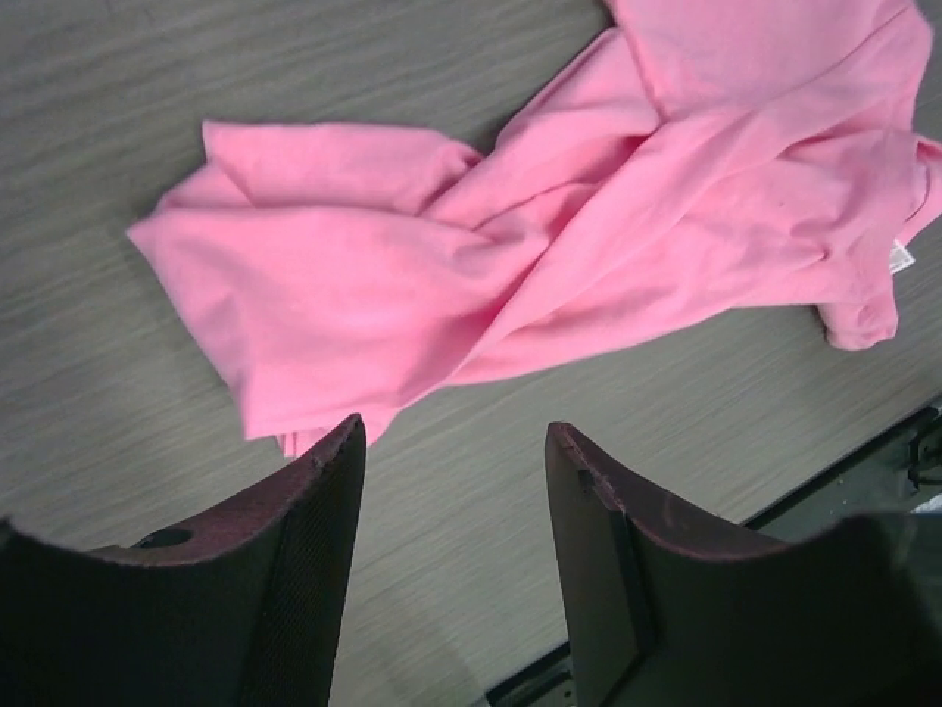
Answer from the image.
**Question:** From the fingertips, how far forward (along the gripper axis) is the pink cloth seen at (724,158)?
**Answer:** Close to 23.6 centimetres.

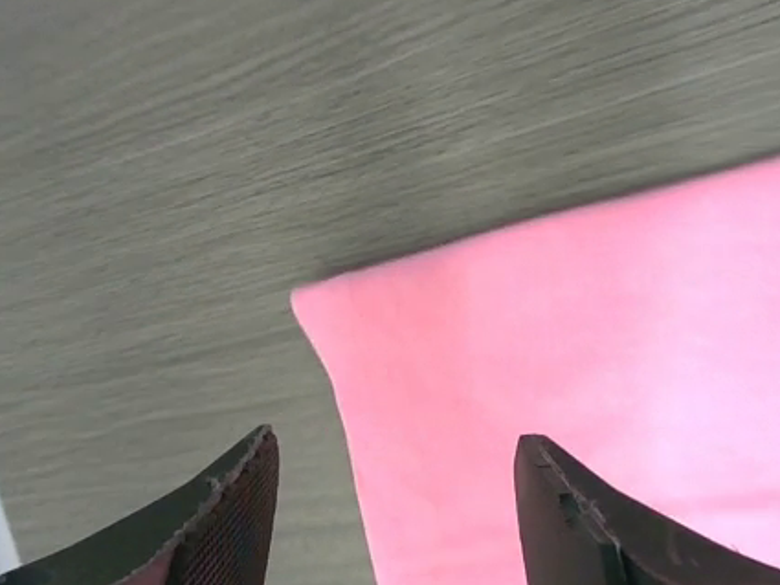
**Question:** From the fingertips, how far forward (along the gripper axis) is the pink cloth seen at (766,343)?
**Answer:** Close to 6.2 centimetres.

